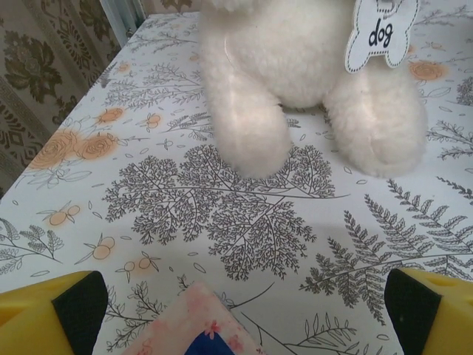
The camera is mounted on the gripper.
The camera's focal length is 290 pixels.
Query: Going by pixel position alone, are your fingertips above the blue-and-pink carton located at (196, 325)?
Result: yes
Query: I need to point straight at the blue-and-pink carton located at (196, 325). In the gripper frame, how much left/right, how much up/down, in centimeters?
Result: 1.9 centimeters to the left, 3.3 centimeters down
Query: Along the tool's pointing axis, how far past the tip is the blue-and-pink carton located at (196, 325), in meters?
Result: 0.009 meters
